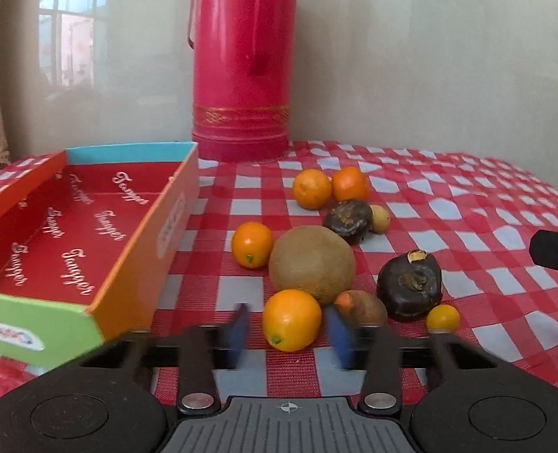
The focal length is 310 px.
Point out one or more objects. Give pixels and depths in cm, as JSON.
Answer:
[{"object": "brown kiwi", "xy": [311, 263], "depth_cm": 15.9}, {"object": "open red-lined box", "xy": [144, 249], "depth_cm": 14.4}, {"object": "tall red thermos", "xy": [244, 57], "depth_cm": 31.9}, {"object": "red checked tablecloth", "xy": [477, 240], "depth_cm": 24.8}]

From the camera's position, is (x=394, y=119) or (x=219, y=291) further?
(x=394, y=119)

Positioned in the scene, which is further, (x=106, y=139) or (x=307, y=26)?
(x=106, y=139)

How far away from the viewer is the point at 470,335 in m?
0.15

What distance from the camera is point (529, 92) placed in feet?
1.54

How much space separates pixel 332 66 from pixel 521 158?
49.0cm

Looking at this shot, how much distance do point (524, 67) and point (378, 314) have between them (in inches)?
26.89

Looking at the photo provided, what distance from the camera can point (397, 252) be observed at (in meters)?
0.23

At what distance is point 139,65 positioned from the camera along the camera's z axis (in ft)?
1.42

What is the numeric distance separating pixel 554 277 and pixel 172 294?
316mm

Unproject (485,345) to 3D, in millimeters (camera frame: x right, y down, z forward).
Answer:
(121, 69, 143)

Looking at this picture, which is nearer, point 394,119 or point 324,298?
point 324,298

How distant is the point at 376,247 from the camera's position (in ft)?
0.77

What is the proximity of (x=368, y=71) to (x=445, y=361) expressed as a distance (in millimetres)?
504

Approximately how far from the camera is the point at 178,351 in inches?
3.36

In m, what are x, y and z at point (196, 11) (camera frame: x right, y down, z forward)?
(-0.107, -0.276, 0.318)

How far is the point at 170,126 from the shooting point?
48.7 centimetres

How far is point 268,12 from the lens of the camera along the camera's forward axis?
278 mm
